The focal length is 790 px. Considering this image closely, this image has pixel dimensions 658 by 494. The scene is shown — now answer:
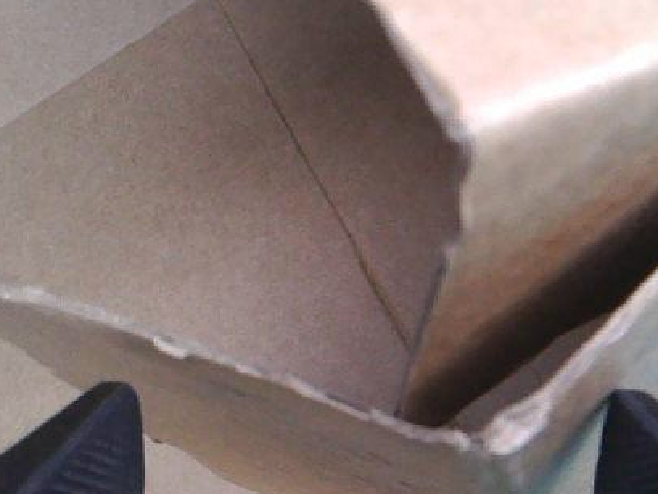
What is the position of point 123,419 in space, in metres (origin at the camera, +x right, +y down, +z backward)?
(-0.029, 0.024, -0.113)

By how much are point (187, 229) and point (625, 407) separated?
255 millimetres

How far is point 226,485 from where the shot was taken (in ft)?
0.979

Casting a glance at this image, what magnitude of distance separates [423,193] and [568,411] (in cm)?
20.6

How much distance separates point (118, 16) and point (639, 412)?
358 millimetres

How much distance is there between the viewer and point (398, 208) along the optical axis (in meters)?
0.311

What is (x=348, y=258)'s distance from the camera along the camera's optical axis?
1.020 feet

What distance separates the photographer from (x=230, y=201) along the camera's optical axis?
1.114 feet

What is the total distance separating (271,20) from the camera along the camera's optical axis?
365mm

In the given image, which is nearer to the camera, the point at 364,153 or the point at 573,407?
the point at 573,407

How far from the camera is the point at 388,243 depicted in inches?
12.09

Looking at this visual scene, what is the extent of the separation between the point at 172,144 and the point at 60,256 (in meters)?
0.071

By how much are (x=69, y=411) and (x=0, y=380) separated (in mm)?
266

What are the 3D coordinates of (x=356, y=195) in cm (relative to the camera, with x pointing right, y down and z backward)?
(1.1, -2.1, -31.9)

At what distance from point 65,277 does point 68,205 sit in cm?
3.6

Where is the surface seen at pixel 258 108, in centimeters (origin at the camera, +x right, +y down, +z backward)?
(-3.1, -6.1, -35.2)

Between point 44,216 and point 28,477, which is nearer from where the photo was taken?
point 28,477

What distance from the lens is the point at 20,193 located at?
383 millimetres

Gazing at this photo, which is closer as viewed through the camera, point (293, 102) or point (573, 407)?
point (573, 407)

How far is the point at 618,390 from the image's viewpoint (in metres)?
0.123

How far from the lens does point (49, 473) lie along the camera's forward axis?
0.302 ft
